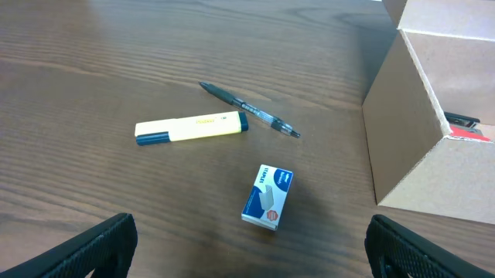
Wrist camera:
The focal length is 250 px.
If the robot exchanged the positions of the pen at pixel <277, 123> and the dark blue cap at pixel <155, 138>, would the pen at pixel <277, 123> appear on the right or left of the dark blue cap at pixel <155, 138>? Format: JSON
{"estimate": "left"}
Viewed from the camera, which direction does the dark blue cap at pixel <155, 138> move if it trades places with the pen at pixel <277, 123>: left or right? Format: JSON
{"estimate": "right"}
